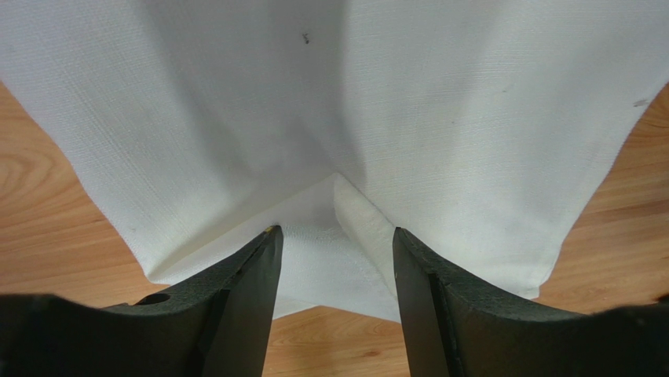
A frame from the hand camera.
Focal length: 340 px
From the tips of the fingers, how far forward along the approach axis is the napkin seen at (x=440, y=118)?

4.1 centimetres ahead.

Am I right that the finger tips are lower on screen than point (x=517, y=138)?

Yes.

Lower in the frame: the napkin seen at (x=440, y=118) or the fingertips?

The fingertips are lower in the frame.

